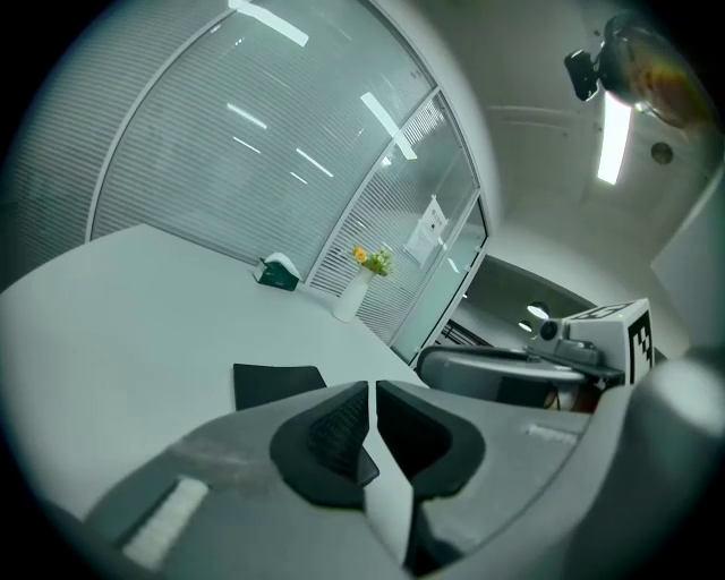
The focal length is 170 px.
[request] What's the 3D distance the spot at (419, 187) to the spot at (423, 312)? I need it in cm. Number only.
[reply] 130.5
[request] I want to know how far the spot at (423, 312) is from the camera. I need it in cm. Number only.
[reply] 188.2
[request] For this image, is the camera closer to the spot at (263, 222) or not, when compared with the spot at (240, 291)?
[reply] No
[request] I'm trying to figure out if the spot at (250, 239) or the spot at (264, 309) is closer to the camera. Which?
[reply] spot at (264, 309)
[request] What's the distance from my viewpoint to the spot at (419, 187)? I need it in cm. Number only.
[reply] 102.0
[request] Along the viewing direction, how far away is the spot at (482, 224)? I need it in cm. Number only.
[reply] 187.7
